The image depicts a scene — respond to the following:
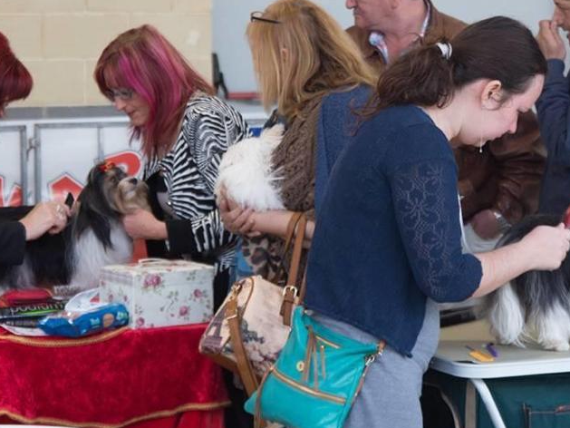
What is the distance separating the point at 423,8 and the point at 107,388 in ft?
8.07

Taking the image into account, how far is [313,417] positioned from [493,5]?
829cm

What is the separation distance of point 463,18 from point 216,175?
6.16 metres

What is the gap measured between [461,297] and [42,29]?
7.19 metres

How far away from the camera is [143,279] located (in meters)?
6.10

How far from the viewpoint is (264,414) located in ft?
15.9

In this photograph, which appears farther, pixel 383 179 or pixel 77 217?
pixel 77 217

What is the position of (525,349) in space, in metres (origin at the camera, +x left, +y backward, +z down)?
(-0.56, -5.27, 0.32)

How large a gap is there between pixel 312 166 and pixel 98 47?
18.6 feet

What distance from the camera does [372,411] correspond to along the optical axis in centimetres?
457

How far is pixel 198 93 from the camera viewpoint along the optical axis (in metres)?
6.93

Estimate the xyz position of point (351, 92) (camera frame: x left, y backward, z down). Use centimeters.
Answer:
(-17, -576, -31)

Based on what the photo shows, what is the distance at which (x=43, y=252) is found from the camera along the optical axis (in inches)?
265

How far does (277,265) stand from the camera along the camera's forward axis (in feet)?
20.6

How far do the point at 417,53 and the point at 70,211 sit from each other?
256 cm

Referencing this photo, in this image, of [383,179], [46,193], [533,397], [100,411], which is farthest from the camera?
[46,193]

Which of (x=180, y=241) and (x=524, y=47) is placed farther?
(x=180, y=241)

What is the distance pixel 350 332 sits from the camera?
4.57 meters

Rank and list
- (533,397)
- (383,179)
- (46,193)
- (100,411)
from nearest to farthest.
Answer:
(383,179) < (533,397) < (100,411) < (46,193)

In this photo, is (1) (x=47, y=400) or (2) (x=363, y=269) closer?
(2) (x=363, y=269)

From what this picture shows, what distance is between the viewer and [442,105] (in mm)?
4496

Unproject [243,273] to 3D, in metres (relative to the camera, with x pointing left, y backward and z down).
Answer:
(0.12, -6.40, 0.17)

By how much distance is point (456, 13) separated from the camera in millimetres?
12571
